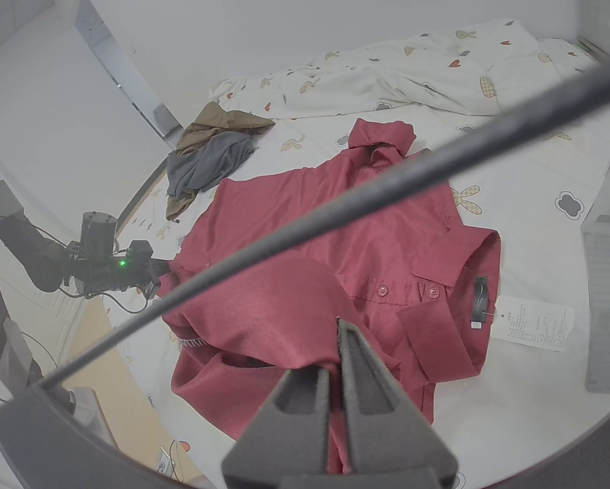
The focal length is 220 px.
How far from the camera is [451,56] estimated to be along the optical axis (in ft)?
1.344

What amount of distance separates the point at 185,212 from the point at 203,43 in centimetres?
127.3

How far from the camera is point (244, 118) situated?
2.335ft

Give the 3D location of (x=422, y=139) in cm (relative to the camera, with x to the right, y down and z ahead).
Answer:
(22.6, -20.1, 36.5)

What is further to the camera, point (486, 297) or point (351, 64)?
point (351, 64)

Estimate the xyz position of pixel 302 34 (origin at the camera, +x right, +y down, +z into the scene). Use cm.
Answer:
(-4.9, -100.2, 80.1)

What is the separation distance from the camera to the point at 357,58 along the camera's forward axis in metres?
0.672

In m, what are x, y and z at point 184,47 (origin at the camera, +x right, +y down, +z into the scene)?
(-0.928, -1.344, 1.144)

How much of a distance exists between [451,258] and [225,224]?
466mm

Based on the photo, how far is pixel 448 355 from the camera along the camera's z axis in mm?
166

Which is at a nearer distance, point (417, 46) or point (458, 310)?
point (458, 310)

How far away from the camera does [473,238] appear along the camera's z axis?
202 mm

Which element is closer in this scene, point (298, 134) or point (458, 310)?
point (458, 310)

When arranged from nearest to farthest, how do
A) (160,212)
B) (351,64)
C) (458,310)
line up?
(458,310), (351,64), (160,212)

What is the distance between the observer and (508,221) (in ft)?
0.714

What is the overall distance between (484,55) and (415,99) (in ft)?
0.953

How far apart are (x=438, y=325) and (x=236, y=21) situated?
1.540 m

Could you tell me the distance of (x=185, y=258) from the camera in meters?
0.524

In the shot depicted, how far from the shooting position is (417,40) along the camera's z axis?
1.712 ft

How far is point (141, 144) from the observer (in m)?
2.668

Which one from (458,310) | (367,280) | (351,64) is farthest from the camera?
(351,64)

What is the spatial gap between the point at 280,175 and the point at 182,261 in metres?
0.313

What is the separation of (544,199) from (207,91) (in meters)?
1.986
